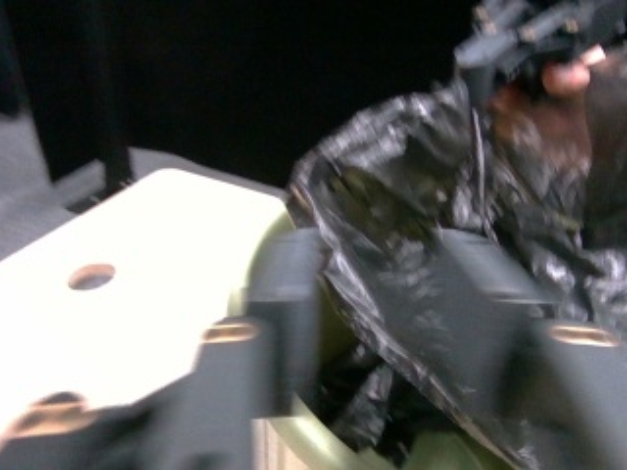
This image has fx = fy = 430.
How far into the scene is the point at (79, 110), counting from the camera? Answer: 1.478 meters.
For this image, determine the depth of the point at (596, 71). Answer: 0.215 meters.
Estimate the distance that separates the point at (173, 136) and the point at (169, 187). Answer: 1.180 meters.
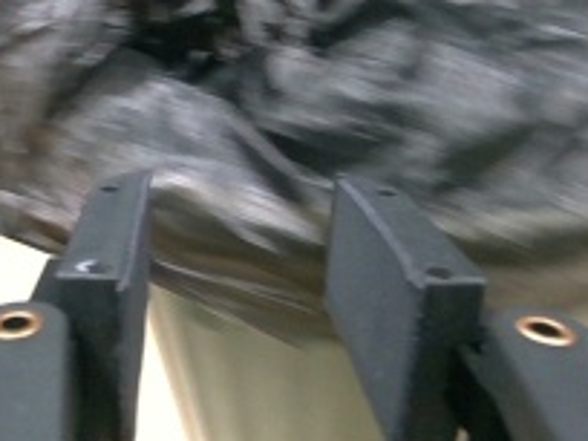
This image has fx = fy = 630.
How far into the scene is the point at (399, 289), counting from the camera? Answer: 0.082 meters.
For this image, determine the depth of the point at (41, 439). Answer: 0.052 meters.
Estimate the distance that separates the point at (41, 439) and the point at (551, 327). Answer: 0.056 meters.
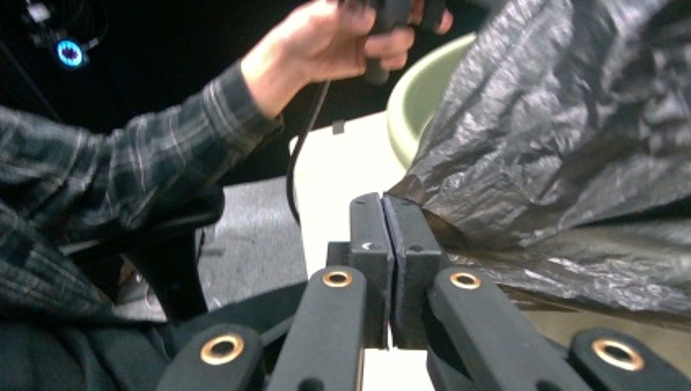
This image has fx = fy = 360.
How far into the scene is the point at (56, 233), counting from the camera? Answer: 0.377 meters.
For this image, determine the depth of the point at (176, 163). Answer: 0.386 meters.
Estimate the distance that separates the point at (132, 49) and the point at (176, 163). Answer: 0.934 meters.
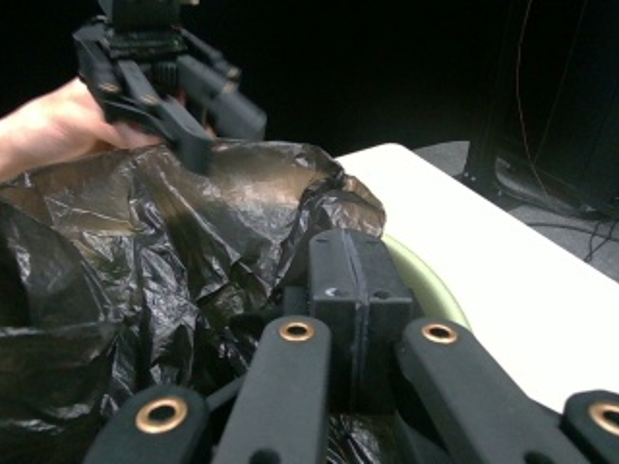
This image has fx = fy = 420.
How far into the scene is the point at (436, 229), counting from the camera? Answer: 0.543 meters.
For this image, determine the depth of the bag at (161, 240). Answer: 0.187 meters.
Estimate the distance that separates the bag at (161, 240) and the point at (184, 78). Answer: 0.129 meters.
